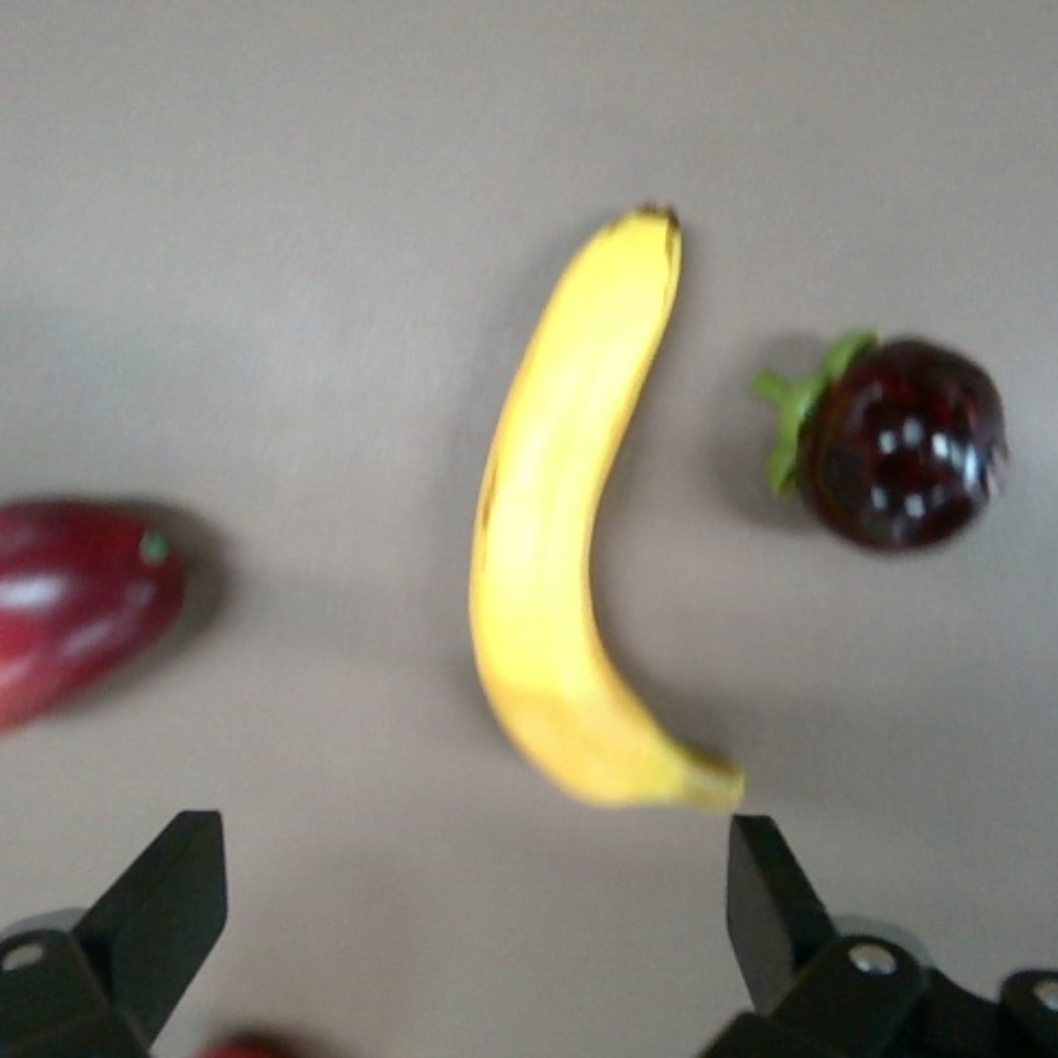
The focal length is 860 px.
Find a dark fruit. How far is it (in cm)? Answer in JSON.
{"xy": [898, 441], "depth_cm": 22.8}
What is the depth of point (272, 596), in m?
0.302
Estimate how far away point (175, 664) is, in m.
0.309
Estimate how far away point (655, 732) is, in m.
0.278
